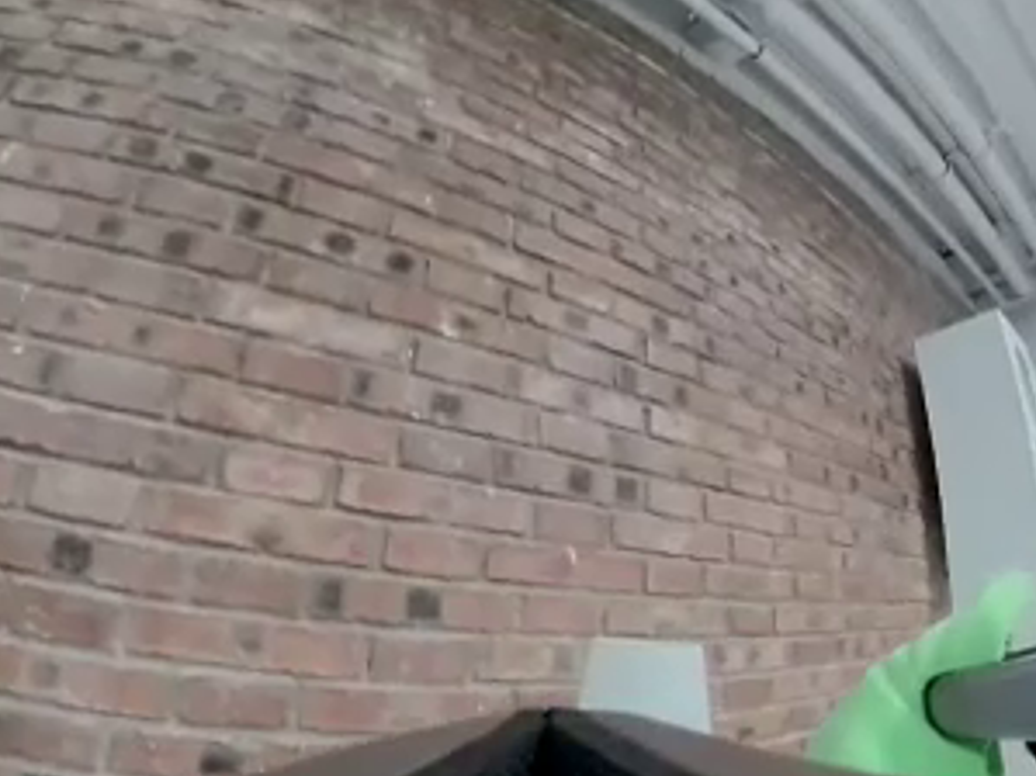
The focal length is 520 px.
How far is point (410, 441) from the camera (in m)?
0.602
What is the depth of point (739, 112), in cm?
131.1
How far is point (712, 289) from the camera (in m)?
0.982
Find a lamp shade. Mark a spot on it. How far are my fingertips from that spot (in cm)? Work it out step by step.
Where the fingertips would meet: pixel (589, 701), depth ~ 11.0 cm
Lamp shade: pixel (646, 684), depth ~ 45.8 cm
Forward = object depth - fingertip depth = 45.8 - 11.0 = 34.8 cm
Right of the fingertips ~ 7.8 cm
Down from the fingertips ~ 15.4 cm
Distance = sqrt(forward**2 + right**2 + down**2) = sqrt(34.8**2 + 7.8**2 + 15.4**2) = 38.8 cm
